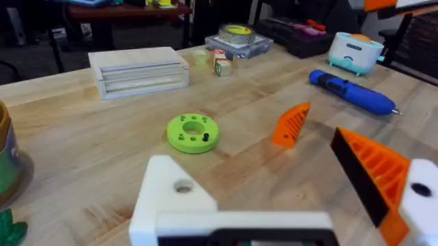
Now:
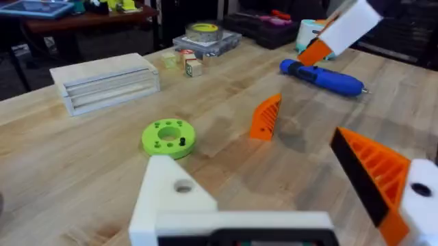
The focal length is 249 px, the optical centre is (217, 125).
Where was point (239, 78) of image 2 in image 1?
[266, 83]
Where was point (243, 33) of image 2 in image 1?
[276, 39]
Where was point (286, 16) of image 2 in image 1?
[321, 27]
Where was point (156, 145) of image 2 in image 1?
[180, 138]
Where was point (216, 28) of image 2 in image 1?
[249, 31]
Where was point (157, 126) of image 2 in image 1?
[182, 119]
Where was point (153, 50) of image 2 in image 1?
[184, 47]
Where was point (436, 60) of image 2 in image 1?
out of view
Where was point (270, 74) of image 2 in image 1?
[299, 82]
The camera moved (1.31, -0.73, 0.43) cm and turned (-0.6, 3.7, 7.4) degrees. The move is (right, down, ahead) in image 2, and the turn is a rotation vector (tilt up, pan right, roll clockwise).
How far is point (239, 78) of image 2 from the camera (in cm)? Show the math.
Match in image 1: (266, 83)
Lens distortion: small
With the camera's turn undone = (266, 83) rotated by (0.6, -3.7, -7.4) degrees = (244, 76)
Parallax in x = 244 − 239 = 5 px, too small to triangulate
Depth ≈ 63.0 cm
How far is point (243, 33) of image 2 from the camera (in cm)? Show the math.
Match in image 1: (276, 39)
Lens distortion: small
With the camera's turn undone = (276, 39) rotated by (0.6, -3.7, -7.4) degrees = (248, 31)
Parallax in x = 248 − 243 = 5 px, too small to triangulate
Depth ≈ 85.1 cm
